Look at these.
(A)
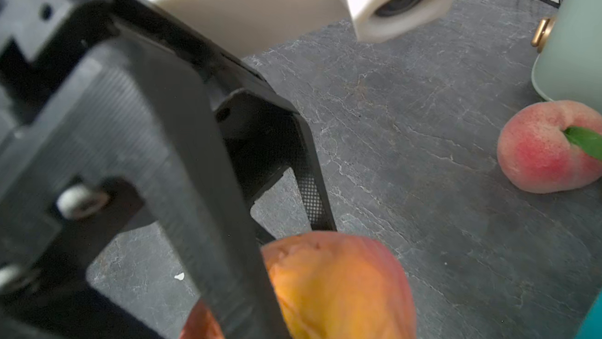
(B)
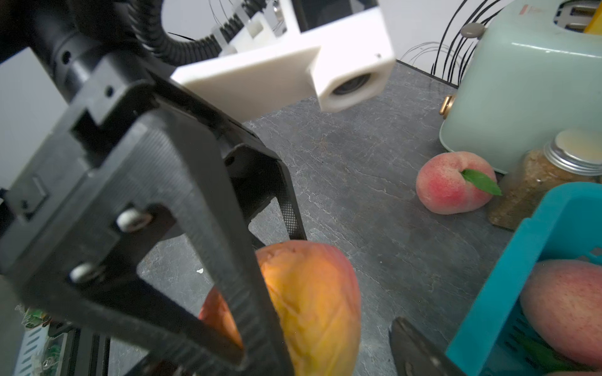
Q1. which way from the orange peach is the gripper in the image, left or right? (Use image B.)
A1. left

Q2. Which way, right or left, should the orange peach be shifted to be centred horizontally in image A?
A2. left

